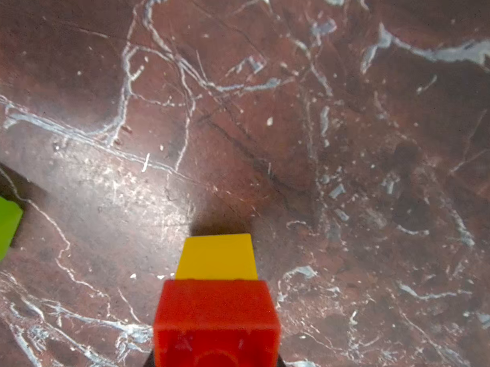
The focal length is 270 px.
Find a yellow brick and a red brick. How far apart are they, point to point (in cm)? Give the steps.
Yellow brick: at (218, 258), depth ≈ 11.2 cm
Red brick: at (218, 361), depth ≈ 7.2 cm
Gap across the image ≈ 1.8 cm
Depth gap = 11.2 - 7.2 = 4.0 cm
Straight-line distance = √(gap across the image² + depth gap²) = √(1.8² + 4.0²) = 4.4 cm
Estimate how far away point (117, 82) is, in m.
0.115
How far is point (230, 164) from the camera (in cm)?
12.4
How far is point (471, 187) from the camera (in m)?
0.122
